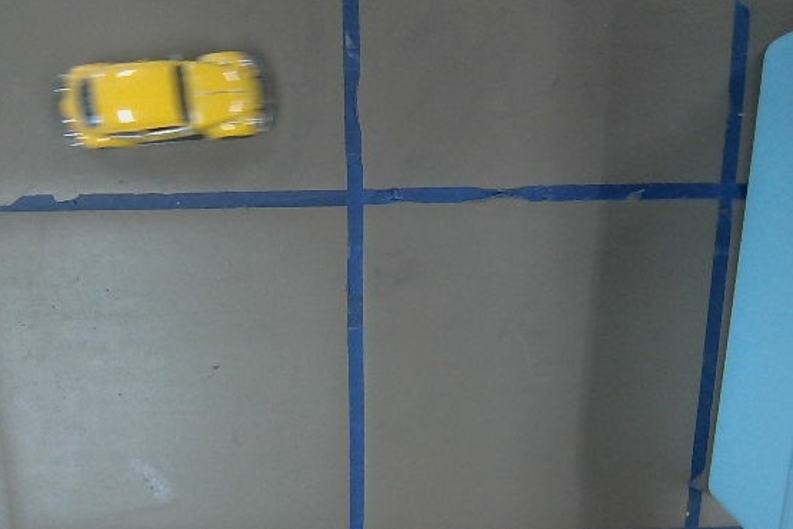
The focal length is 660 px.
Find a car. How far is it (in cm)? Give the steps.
Pixel: (210, 96)
Edge pixels: (60, 110), (265, 91)
Span in the image = √((265 - 60)² + (110 - 91)²) = 206 px
Real span ≈ 12.7 cm
Depth = focal length · real span / span in the image = 660 · 12.7 / 206 = 40.7 cm
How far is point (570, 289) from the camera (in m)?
0.434
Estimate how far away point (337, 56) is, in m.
0.403
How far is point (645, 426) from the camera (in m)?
0.455
